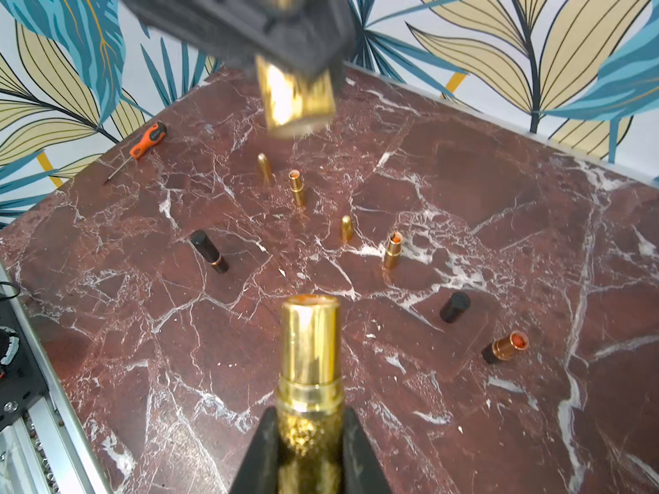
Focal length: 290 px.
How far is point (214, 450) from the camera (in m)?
0.33
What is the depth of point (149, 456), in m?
0.33
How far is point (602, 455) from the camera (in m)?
0.28
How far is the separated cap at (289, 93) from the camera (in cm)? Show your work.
Actual size ≈ 2.0 cm
Endpoints: (261, 98), (332, 88)
Apparent size = sqrt((332 - 261)^2 + (98 - 88)^2) = 72 px
Distance = focal length * actual size / apparent size = 290 * 2.0 / 72 = 8.1 cm
